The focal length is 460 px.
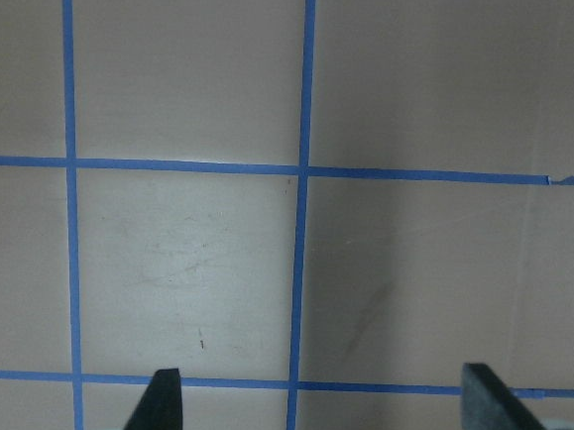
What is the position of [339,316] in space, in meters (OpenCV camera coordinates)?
(0.057, 0.110, 0.500)

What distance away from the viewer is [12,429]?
1.703 ft

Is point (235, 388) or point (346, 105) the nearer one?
point (346, 105)

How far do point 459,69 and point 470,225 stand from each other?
0.524 ft

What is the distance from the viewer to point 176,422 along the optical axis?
0.463ft

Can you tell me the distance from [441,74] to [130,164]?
32.9cm

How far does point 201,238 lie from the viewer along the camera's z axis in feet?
1.59

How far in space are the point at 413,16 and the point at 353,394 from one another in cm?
40.5

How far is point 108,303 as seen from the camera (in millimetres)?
496

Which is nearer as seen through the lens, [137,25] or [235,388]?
[137,25]

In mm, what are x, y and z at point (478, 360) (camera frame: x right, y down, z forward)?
(211, 160, 509)

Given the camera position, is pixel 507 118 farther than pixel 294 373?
No

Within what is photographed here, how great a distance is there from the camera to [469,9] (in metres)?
0.45

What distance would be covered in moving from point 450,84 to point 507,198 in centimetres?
13.3

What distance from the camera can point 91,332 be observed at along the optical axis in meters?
0.50

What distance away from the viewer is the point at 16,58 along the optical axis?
1.491ft

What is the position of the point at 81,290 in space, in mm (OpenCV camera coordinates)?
(-221, 82, 494)

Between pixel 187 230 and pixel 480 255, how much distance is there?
0.31 meters

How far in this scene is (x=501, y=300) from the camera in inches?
19.59

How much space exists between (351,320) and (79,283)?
296 millimetres

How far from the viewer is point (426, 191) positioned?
0.48 metres
